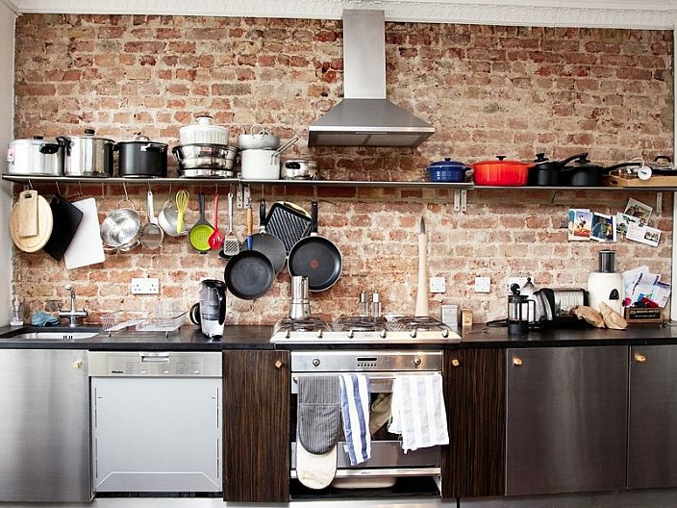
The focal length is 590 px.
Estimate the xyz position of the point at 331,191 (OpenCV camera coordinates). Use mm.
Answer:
(-44, -374, 3530)

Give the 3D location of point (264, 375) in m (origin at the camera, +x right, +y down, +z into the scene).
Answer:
(-0.36, 0.60, 2.88)

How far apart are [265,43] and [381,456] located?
7.99ft

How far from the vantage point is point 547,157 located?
12.0 ft

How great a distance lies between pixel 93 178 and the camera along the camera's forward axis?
10.4 ft

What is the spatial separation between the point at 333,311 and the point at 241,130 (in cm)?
122

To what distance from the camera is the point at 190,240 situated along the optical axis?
3.43 meters

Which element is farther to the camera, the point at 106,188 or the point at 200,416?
the point at 106,188

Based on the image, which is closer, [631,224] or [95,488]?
[95,488]

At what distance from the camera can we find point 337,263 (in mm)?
3477

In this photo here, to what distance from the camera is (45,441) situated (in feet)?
9.30

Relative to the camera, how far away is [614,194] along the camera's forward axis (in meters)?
3.70

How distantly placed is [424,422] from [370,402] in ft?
0.93

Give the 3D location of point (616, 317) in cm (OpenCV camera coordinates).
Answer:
(158, 36, 335)

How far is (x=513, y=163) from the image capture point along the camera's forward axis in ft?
11.1

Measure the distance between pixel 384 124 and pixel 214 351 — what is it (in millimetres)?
1452

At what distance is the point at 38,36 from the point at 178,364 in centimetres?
215

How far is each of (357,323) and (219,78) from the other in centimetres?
167

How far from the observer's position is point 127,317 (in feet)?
11.3

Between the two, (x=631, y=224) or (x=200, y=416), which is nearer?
(x=200, y=416)

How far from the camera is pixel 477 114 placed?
3621mm
